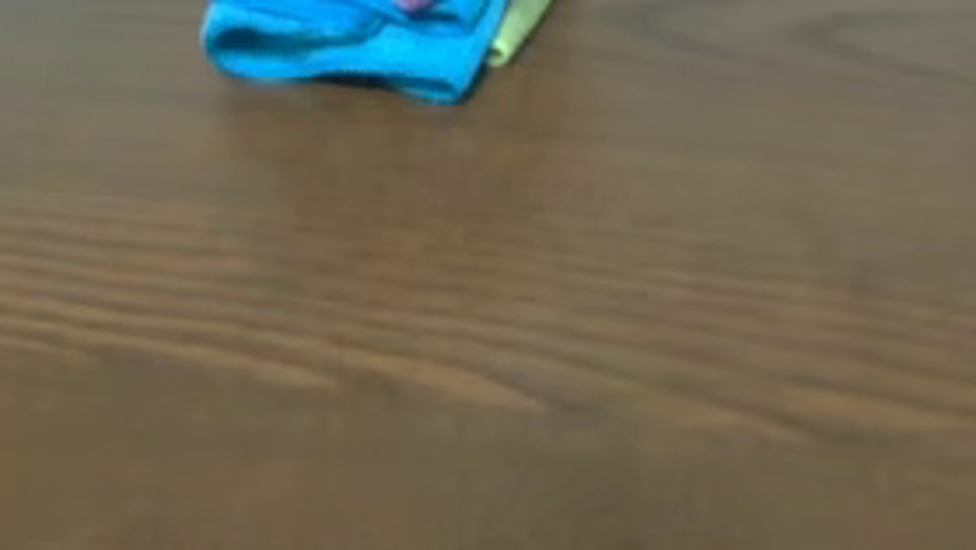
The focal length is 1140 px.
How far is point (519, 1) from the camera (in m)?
0.505
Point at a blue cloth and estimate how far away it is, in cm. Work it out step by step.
Position in the image: (306, 26)
Opposite edges: (213, 2), (499, 23)
Apparent span = √((499 − 213)² + (23 − 2)²) = 287 px
Actual span ≈ 11.5 cm
Distance = focal length × actual span / apparent span = 1140 × 11.5 / 287 = 45.7 cm
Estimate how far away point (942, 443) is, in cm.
32.4
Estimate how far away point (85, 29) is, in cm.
50.4
